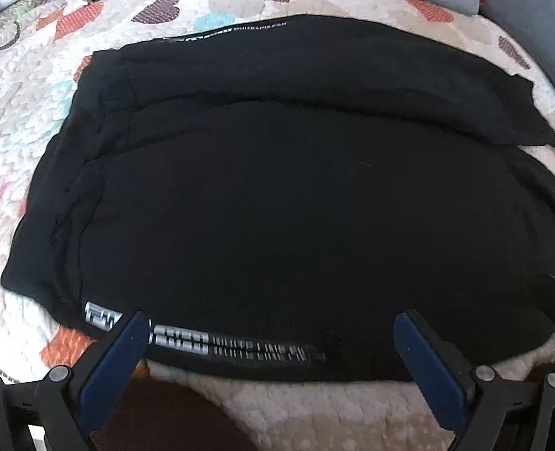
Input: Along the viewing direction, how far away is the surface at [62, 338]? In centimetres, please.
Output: About 14.6 cm.
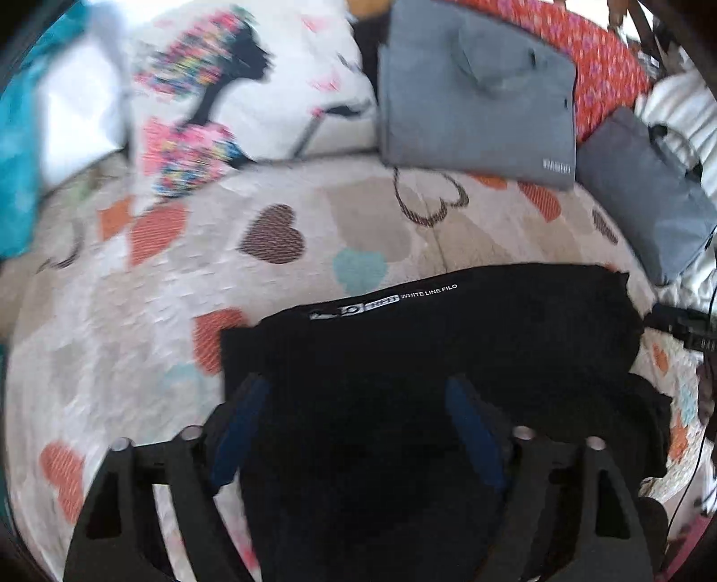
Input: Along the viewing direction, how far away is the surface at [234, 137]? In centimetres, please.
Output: About 26.6 cm.
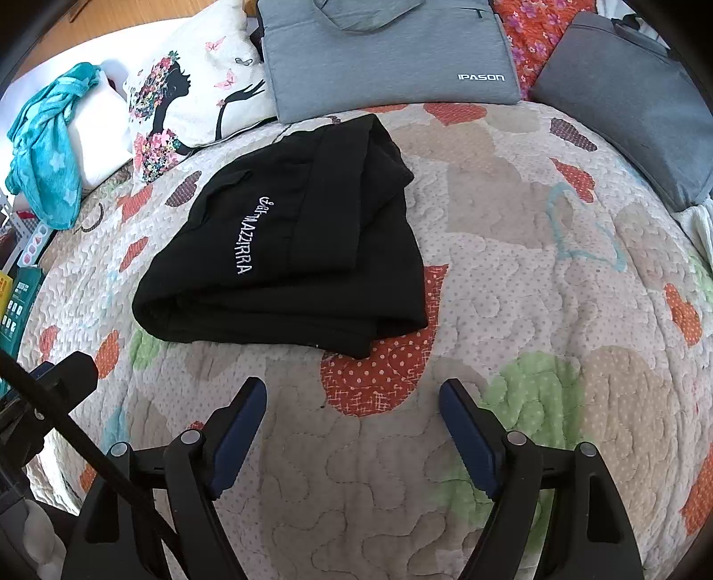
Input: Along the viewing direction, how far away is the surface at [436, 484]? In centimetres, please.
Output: About 9.5 cm.
